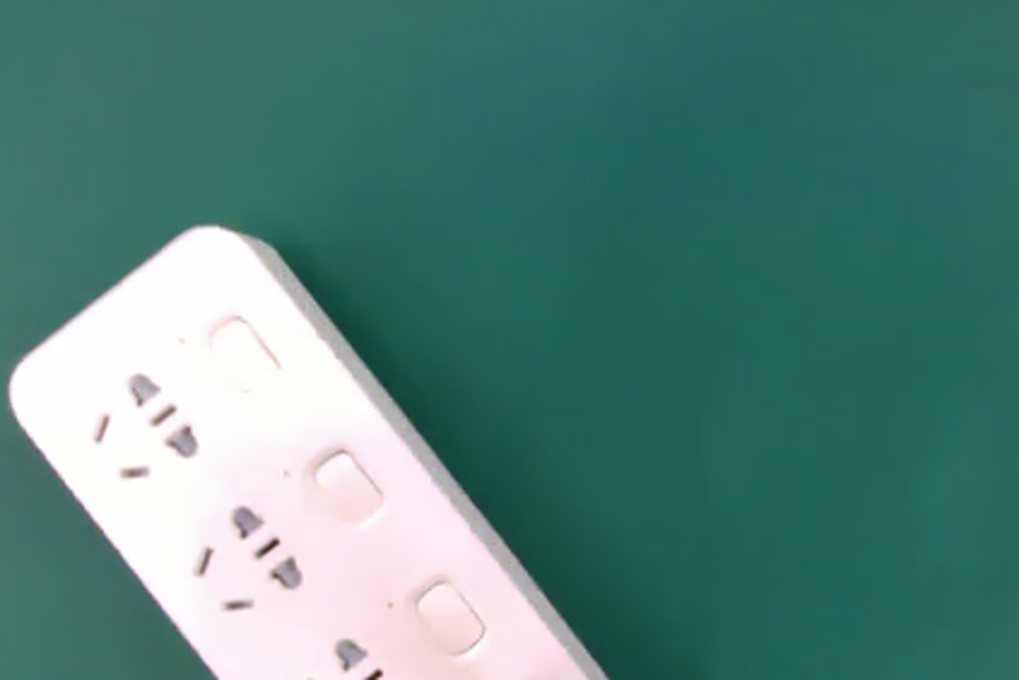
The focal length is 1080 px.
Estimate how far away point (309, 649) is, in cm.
27.3
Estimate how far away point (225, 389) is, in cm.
27.4
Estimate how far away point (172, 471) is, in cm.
27.4
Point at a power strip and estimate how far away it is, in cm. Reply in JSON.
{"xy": [364, 616], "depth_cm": 27.3}
